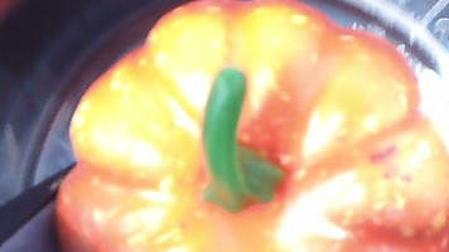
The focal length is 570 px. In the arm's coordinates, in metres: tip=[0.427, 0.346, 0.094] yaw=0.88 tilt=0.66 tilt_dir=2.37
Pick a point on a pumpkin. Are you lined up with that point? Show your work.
Pumpkin: pixel (259, 241)
Going straight down, the gripper lands at: (262, 178)
Error right in the picture ≈ -0.003 m
Error up in the picture ≈ -0.014 m
Picture right, in the arm's axes = (cos(yaw), sin(yaw)) = (cos(0.88), sin(0.88)) = (0.637, 0.771)
Picture up, in the arm's axes = (-sin(yaw), cos(yaw)) = (-0.771, 0.637)
Move = error right × picture right + error up × picture up = -0.003 × (0.637, 0.771) + (-0.014) × (-0.771, 0.637) = (0.009, -0.011) m
Target = tip + move = (0.427, 0.346) + (0.009, -0.011) = (0.436, 0.335) m
Distance to move = √(0.009² + (-0.011)²) = 0.014 m
Lined up (within 0.02 m)? 0.014 < 0.02, so yes
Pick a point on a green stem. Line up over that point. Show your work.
Green stem: pixel (228, 147)
Going straight down, the gripper lands at: (262, 178)
Error right in the picture ≈ -0.009 m
Error up in the picture ≈ -0.001 m
Picture right, in the arm's axes = (cos(yaw), sin(yaw)) = (cos(0.88), sin(0.88)) = (0.637, 0.771)
Picture up, in the arm's axes = (-sin(yaw), cos(yaw)) = (-0.771, 0.637)
Move = error right × picture right + error up × picture up = -0.009 × (0.637, 0.771) + (-0.001) × (-0.771, 0.637) = (-0.005, -0.008) m
Target = tip + move = (0.427, 0.346) + (-0.005, -0.008) = (0.422, 0.338) m
Distance to move = √((-0.005)² + (-0.008)²) = 0.009 m
Lined up to begin with (within 0.02 m)? 0.009 < 0.02, so yes
